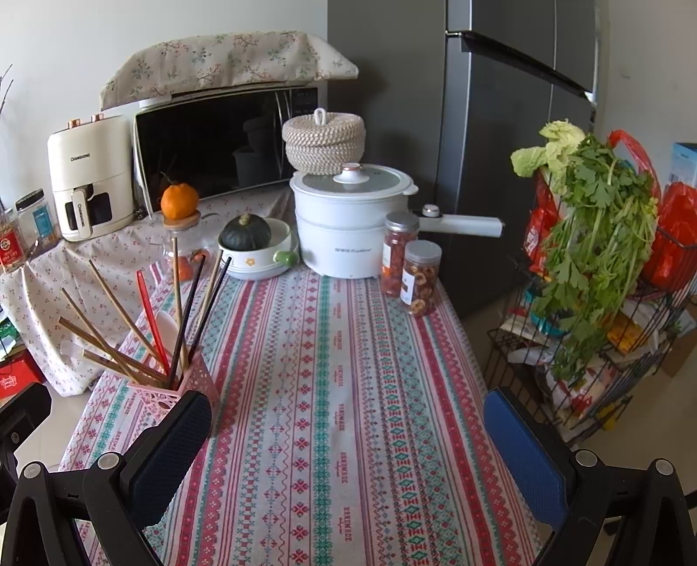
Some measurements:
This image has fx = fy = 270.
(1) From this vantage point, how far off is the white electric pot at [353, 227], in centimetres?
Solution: 55.7 cm
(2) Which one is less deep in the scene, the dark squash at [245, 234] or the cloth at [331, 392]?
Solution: the cloth
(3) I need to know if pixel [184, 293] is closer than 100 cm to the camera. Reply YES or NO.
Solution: YES
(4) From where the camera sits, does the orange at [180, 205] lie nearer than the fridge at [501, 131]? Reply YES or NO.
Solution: YES
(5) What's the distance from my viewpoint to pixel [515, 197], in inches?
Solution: 33.6 in
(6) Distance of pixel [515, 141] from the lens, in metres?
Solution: 0.726 m
